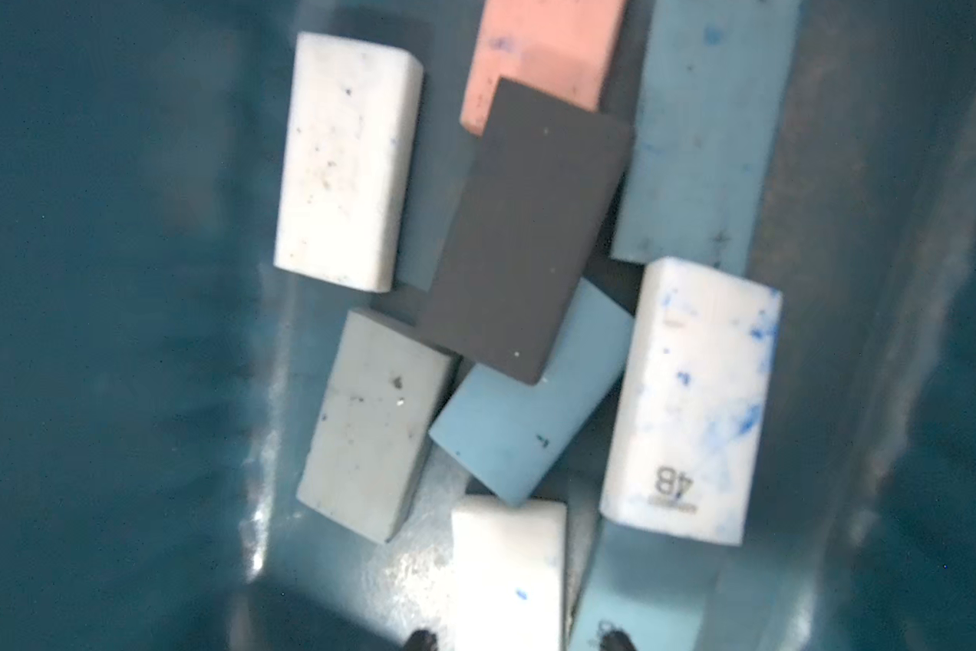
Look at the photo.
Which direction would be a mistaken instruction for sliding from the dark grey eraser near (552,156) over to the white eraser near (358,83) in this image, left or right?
right
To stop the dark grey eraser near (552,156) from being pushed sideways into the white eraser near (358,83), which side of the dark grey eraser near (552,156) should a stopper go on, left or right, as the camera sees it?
left
